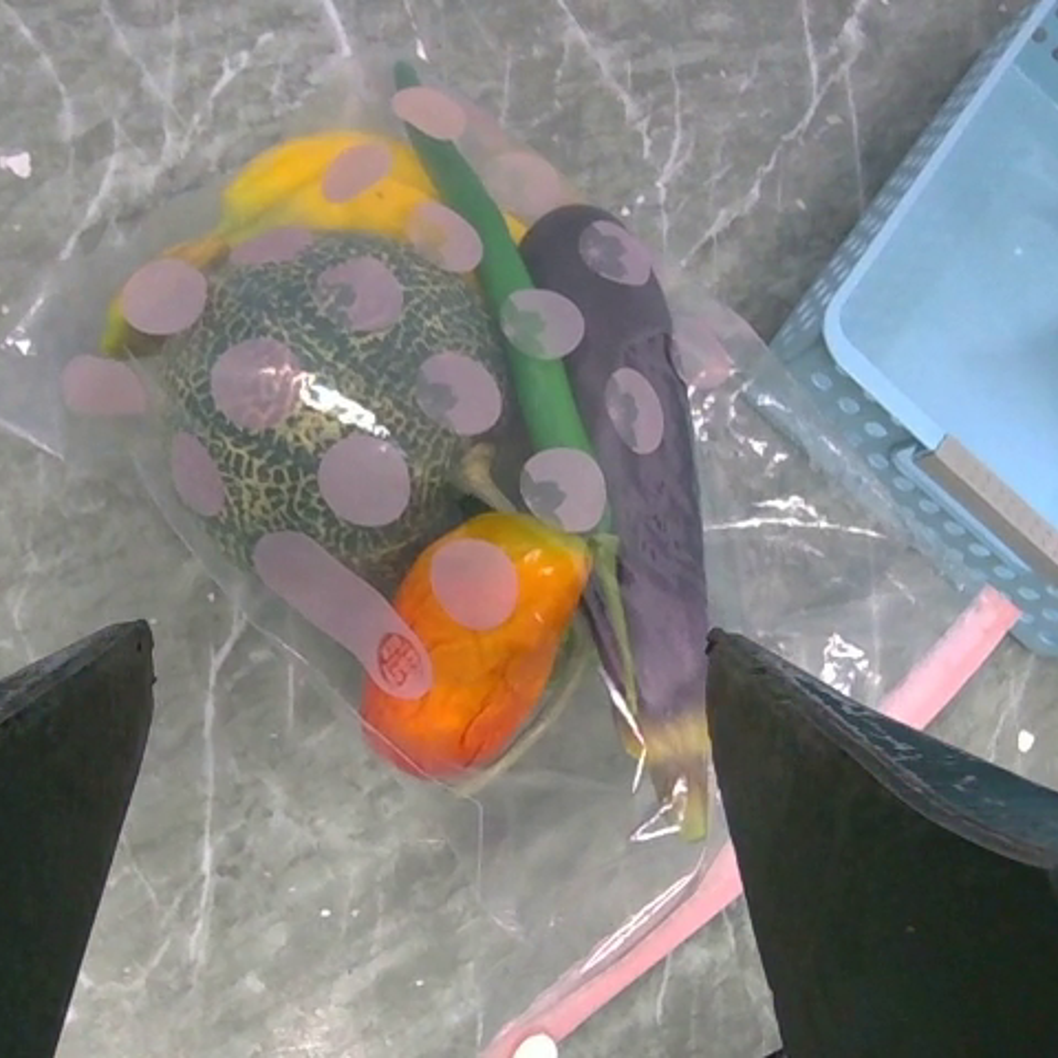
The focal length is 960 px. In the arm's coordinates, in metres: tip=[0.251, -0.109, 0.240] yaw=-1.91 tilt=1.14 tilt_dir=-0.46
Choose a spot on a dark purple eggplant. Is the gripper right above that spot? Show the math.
Dark purple eggplant: pixel (587, 258)
Spot straight below the gripper: (305, 713)
Error right in the image ≈ 0.073 m
Error up in the image ≈ 0.138 m
Image right, in the arm's axes = (cos(yaw), sin(yaw)) = (cos(-1.91), sin(-1.91)) = (-0.333, -0.943)
Image up, in the arm's axes = (-sin(yaw), cos(yaw)) = (0.943, -0.333)
Move = error right × image right + error up × image up = 0.073 × (-0.333, -0.943) + 0.138 × (0.943, -0.333) = (0.106, -0.115) m
Target = tip + move = (0.251, -0.109) + (0.106, -0.115) = (0.357, -0.224) m
Length of the move = √(0.106² + (-0.115)²) = 0.156 m
Lined up (within 0.02 m)? 0.156 ≥ 0.02, so no
